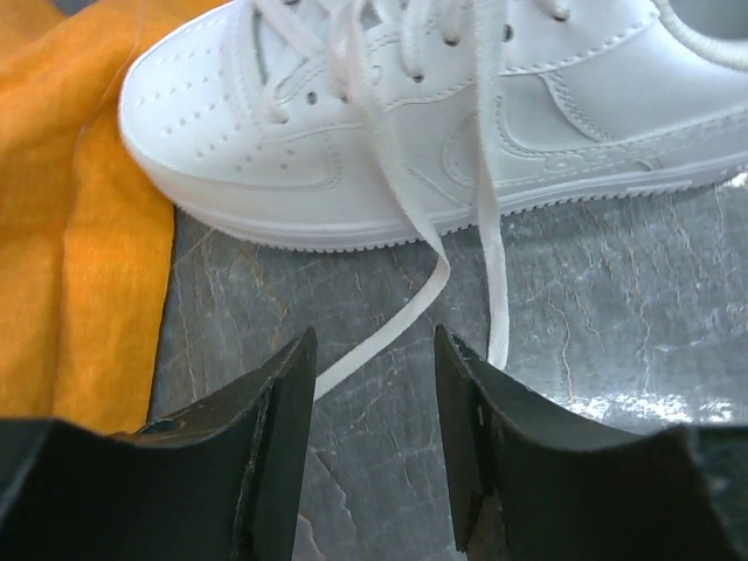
Answer left or right: which side of the hand is the pillow seen at (x=83, y=212) on in the photo? left
in this photo, which way does the pillow seen at (x=83, y=212) have to slide to end up at the shoe seen at (x=386, y=153): right or left? right
Picture the gripper moving 6 cm forward the way it points: would its fingertips end up short of the shoe seen at (x=386, y=153)? (Y/N) N
